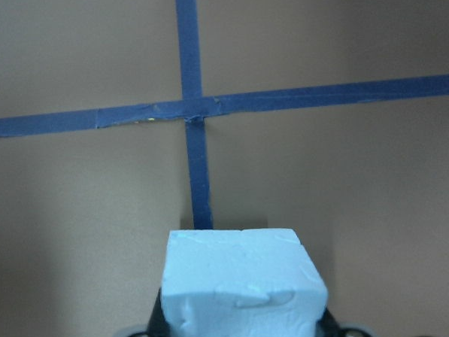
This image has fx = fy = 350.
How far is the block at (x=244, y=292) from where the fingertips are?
4.2 centimetres
